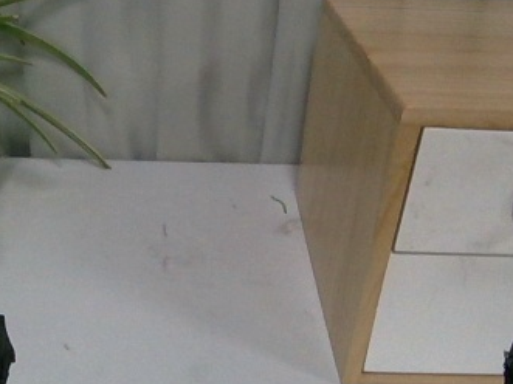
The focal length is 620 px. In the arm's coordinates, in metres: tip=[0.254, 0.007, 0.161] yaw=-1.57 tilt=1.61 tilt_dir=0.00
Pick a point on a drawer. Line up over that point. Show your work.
Drawer: at (468, 172)
Going straight down, the gripper lands: below the picture
Offset right in the picture ≈ 0.145 m
Offset up in the picture ≈ 0.221 m
Picture right, in the arm's axes = (cos(yaw), sin(yaw)) = (cos(-1.57), sin(-1.57)) = (0.001, -1.000)
Picture up, in the arm's axes = (-sin(yaw), cos(yaw)) = (1.000, 0.001)
Move = offset right * picture right + offset up * picture up = 0.145 * (0.001, -1.000) + 0.221 * (1.000, 0.001) = (0.221, -0.145) m
Goal = tip + move = (0.254, 0.007) + (0.221, -0.145) = (0.475, -0.138) m
Distance to move = sqrt(0.221^2 + (-0.145)^2) = 0.264 m
Already lined up (within 0.02 m)? 0.264 >= 0.02, so no
